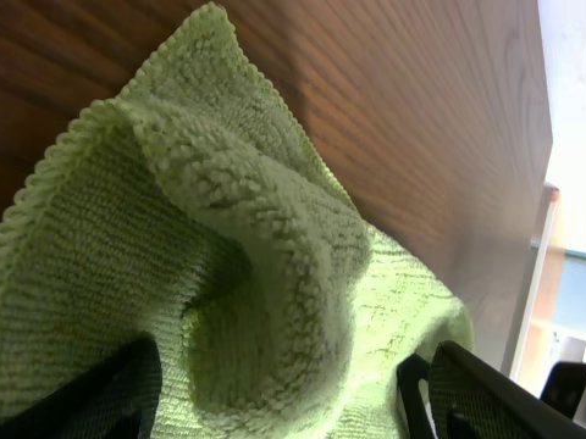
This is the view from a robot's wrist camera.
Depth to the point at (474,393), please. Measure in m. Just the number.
0.073

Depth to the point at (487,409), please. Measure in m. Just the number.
0.069

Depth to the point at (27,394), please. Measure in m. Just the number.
0.070

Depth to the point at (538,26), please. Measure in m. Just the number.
0.443

